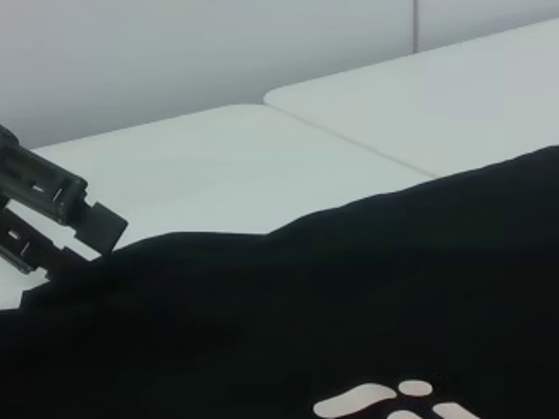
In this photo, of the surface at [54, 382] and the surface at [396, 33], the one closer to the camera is the surface at [54, 382].
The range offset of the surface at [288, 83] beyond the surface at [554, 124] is eighteen centimetres.
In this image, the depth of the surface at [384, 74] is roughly eighty-eight centimetres.
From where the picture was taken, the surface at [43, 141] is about eighty-two centimetres away.
